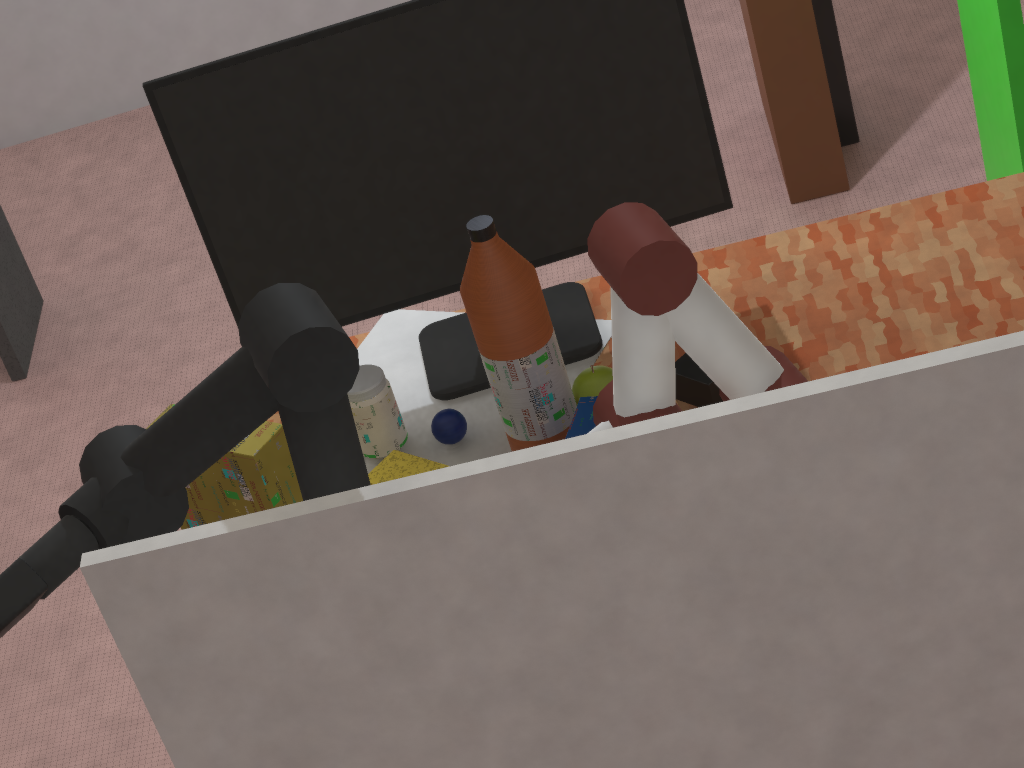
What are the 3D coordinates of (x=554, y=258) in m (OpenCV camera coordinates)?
(0.052, -0.153, 2.851)

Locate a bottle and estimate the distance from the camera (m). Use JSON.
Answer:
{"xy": [515, 340], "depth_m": 2.585}

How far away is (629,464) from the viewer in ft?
6.697

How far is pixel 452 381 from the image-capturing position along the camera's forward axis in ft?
9.380

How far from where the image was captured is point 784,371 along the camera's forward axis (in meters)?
2.339

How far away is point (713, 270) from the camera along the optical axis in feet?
9.613

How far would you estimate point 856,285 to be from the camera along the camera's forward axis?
2824 mm

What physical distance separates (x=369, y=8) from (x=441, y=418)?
3.141 metres

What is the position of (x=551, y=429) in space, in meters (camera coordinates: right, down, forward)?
(0.045, 0.052, 2.658)

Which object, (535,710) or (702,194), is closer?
(535,710)

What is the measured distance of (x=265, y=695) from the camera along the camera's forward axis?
2175 millimetres

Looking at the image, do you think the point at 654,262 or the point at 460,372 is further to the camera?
the point at 460,372

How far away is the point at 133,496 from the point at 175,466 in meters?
0.059

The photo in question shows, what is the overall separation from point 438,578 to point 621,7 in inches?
33.82

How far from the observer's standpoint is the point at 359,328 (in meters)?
4.709

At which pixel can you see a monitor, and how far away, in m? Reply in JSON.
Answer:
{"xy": [438, 146], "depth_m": 2.744}

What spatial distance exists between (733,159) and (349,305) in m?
2.158

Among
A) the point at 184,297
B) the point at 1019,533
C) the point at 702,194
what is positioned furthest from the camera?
the point at 184,297

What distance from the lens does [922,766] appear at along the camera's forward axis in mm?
2265
